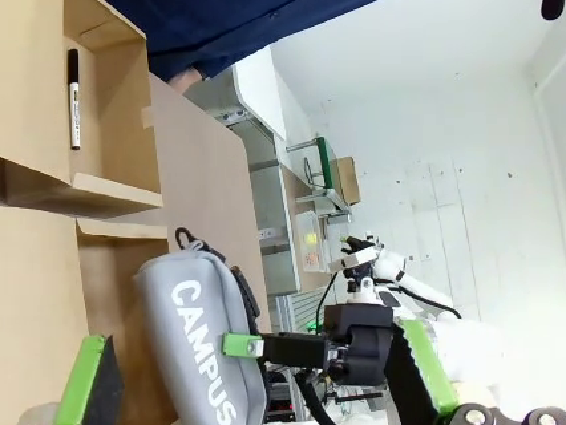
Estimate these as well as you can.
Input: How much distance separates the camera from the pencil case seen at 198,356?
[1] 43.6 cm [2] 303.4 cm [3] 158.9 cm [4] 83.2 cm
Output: 1
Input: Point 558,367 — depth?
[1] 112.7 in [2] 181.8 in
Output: 1
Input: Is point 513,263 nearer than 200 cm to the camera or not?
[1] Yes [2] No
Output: 2
